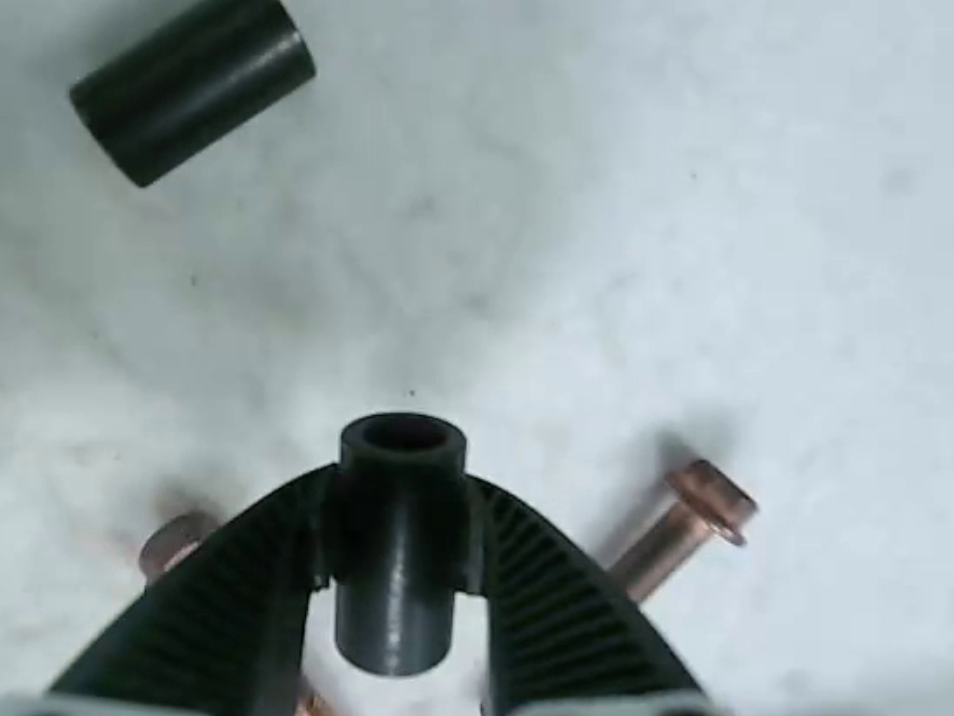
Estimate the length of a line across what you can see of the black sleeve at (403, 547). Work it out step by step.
True span ≈ 3.9 cm
Opposite edges: (403, 413), (403, 676)
Span in pixels = 676 - 413 = 263 px
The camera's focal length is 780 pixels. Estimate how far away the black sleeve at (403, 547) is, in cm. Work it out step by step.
Depth = focal length × true span / span in pixels = 780 × 3.9 / 263 = 11.6 cm
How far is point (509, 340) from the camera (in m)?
0.142
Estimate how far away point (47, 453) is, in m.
0.133
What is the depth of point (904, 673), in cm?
18.4
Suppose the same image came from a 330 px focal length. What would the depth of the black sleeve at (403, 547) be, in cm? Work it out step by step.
Depth = focal length × true span / span in pixels = 330 × 3.9 / 263 = 4.9 cm
